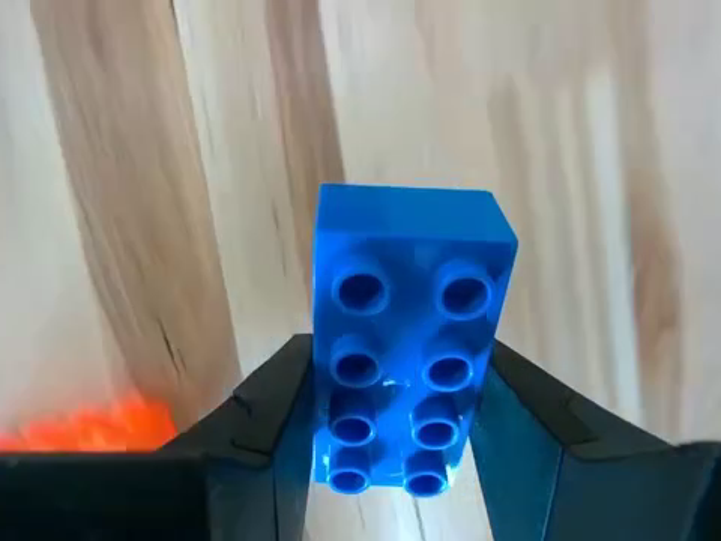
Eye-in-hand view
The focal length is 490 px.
Quick question, how long is the blue block at pixel (413,250)? Measure in centimeters. Return JSON.
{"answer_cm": 6.1}
How wide is the blue block at pixel (413,250), for grasping purposes? Measure in centimeters. Return JSON.
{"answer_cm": 3.1}
